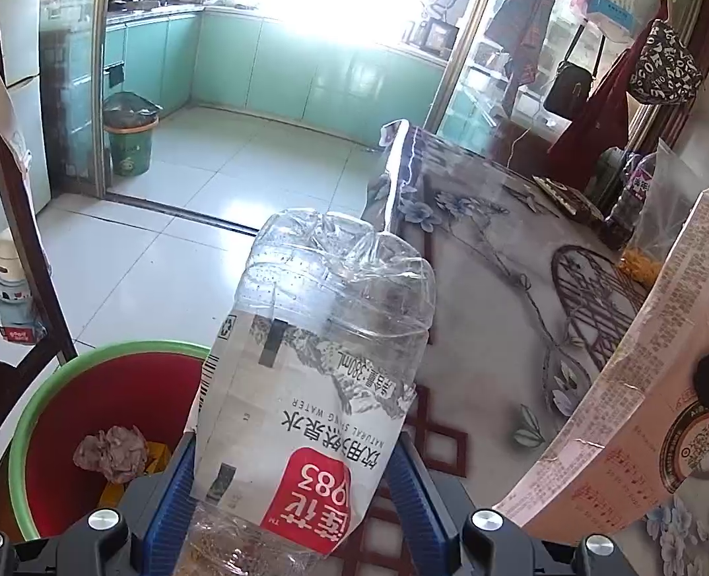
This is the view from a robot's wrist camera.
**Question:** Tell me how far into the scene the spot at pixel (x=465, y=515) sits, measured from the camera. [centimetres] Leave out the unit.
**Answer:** 7.8

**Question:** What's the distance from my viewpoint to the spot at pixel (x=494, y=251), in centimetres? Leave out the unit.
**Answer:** 48.9

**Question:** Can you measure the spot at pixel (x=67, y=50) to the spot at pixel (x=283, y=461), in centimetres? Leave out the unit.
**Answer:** 180.0

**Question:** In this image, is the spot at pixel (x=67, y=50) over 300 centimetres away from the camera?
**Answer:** no

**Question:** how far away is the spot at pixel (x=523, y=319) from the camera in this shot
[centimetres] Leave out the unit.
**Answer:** 40.1

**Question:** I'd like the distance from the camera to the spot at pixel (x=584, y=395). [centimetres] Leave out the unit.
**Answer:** 34.9

